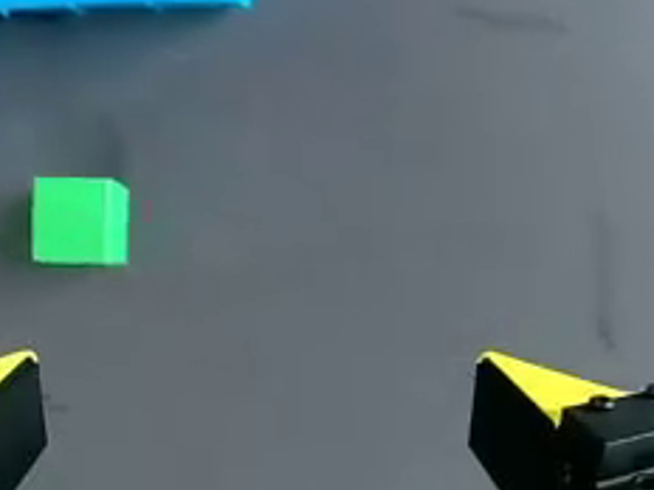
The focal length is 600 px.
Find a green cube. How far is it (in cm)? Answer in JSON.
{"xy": [80, 212], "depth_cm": 20.1}
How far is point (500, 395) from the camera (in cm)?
9.9
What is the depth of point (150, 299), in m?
0.225
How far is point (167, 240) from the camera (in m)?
0.228
